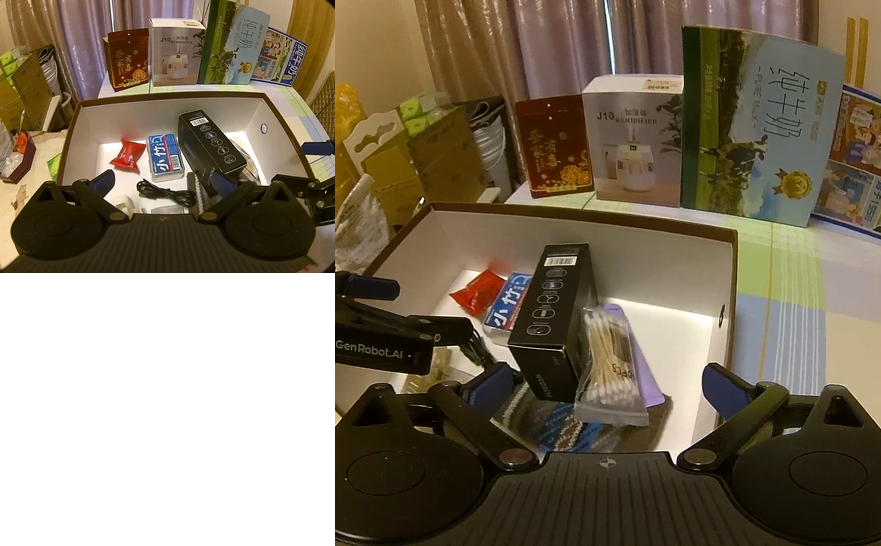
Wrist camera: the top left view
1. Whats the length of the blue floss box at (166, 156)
9 cm
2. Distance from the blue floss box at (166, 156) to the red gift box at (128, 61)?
27 cm
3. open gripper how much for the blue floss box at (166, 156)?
6 cm
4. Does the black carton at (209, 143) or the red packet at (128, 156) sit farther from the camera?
The red packet
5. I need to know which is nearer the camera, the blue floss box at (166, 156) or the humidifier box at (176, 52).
The blue floss box
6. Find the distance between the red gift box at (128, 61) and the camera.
37 cm
